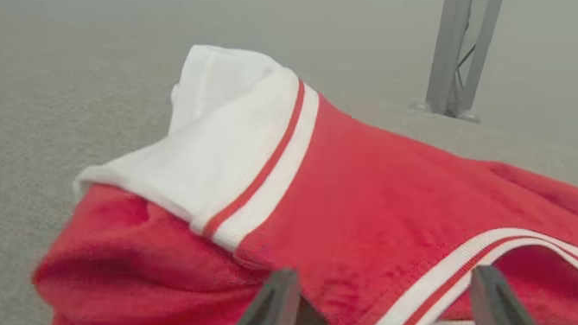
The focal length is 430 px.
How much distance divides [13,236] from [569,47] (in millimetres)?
598

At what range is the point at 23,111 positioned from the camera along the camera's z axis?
317mm

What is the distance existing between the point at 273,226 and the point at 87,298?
5.8 cm

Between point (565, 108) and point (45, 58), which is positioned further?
point (565, 108)

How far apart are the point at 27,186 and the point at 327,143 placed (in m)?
0.160

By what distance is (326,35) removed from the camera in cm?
65.6

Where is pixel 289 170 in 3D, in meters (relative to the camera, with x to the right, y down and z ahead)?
(0.000, 0.003, 0.174)

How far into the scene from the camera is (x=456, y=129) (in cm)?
34.3

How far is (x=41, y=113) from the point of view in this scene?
0.316 metres

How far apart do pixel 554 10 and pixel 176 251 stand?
1.856ft

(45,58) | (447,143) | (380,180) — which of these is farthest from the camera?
(45,58)

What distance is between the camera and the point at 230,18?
27.98 inches

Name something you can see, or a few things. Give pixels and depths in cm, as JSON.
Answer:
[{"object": "garment", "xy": [380, 181], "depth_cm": 18.6}]

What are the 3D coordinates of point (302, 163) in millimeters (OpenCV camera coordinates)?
(6, 1, 180)

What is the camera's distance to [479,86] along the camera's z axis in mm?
601

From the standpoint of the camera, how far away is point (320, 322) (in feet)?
0.551

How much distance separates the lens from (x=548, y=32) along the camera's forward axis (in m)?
0.526

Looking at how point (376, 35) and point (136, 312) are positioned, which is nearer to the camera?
point (136, 312)
